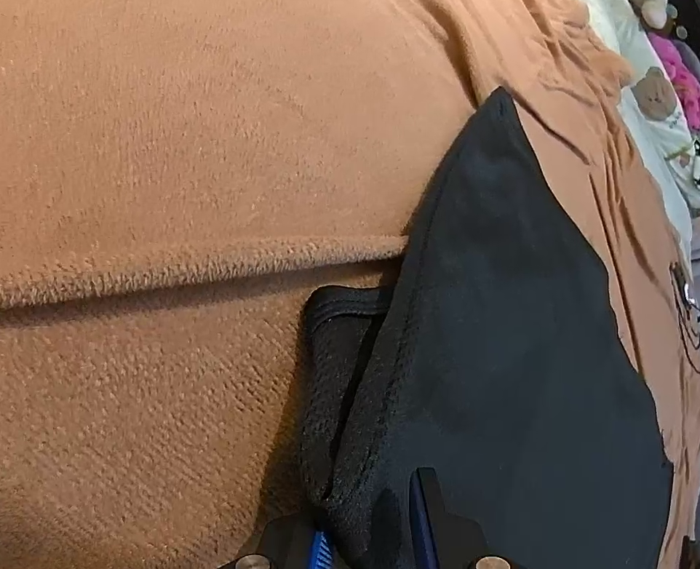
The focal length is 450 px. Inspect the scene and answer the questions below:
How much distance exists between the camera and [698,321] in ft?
2.727

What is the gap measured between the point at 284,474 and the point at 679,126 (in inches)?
71.35

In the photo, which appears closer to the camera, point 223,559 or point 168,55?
point 223,559

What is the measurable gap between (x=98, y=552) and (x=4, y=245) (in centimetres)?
6.6

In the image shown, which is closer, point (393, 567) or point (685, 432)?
point (393, 567)

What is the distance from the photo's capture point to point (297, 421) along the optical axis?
10.9 cm

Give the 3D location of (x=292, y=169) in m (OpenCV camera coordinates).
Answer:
(-0.019, -0.038, 0.143)

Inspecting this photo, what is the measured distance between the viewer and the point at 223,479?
0.094 m

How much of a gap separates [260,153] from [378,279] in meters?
0.056

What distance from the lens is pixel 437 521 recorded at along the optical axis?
0.273 ft

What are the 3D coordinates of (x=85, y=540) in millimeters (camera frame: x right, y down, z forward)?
(-54, 48, 67)

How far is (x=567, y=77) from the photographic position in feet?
1.728

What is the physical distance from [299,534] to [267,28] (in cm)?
17.7

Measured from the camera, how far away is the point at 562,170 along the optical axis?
404 mm

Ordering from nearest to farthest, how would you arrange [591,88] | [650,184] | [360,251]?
[360,251] < [591,88] < [650,184]

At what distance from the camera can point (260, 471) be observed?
0.328 ft

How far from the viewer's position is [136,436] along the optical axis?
84 millimetres
